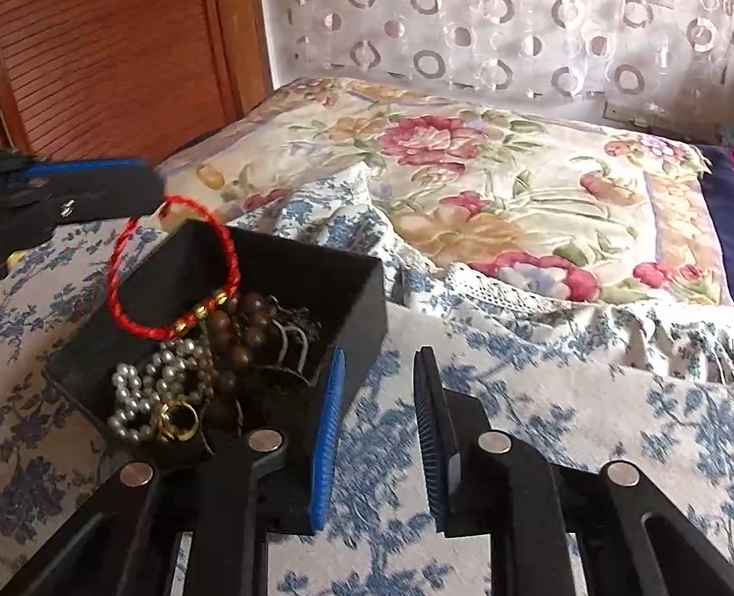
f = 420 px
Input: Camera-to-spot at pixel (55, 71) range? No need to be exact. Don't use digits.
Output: sixty-four centimetres
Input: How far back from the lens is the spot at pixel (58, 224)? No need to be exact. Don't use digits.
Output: eleven centimetres
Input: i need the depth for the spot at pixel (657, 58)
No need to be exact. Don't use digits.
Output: one hundred twenty-six centimetres
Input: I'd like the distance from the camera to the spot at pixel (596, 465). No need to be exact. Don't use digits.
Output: sixteen centimetres
